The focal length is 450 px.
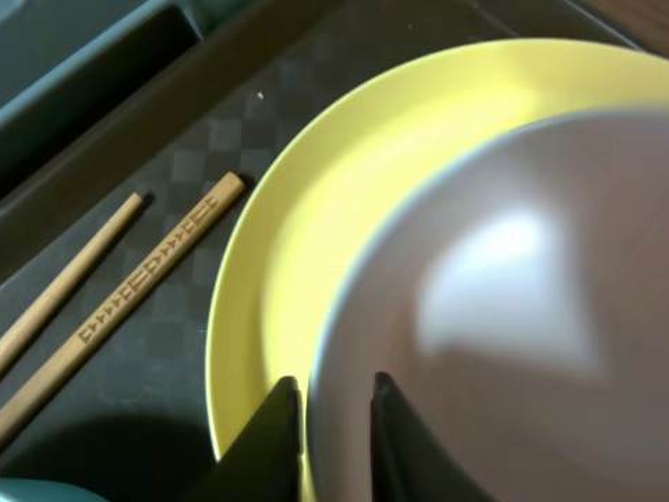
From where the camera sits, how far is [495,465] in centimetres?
13.0

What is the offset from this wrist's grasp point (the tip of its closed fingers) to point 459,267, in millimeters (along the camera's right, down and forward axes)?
(40, -30, 42)

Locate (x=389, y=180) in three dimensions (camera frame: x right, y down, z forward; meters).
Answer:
(0.018, -0.023, 0.151)

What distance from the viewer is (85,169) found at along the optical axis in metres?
0.159

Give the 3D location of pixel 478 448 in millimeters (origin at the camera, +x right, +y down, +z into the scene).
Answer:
(42, 57, 132)

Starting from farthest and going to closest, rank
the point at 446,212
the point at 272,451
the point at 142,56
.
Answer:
the point at 142,56
the point at 446,212
the point at 272,451

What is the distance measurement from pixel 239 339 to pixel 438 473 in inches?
3.41

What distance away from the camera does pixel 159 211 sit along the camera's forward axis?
16.0 centimetres

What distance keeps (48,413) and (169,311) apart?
0.164ft

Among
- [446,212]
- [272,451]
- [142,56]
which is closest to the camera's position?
[272,451]

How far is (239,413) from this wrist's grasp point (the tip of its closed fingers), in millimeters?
43

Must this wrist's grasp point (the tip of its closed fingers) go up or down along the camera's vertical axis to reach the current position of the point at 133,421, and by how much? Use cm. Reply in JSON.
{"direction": "down", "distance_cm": 2.0}

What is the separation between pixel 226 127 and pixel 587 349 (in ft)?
0.464

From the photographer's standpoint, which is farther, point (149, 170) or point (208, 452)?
point (149, 170)

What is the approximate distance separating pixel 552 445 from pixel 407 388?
0.045 m

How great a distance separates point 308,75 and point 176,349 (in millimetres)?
109

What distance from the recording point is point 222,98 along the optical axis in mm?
170

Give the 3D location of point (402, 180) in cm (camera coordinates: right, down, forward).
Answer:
(2.3, -2.4, 15.2)

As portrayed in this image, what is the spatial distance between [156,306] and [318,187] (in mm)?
67

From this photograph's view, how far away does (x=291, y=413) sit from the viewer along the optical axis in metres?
0.083

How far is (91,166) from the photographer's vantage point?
0.160 m

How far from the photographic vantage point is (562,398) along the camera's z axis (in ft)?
0.440

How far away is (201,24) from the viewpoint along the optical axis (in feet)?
0.528

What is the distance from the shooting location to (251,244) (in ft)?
0.455

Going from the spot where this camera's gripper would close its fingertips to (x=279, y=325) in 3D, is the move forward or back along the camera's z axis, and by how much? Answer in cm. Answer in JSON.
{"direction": "forward", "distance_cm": 4.7}

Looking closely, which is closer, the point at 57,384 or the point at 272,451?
the point at 272,451
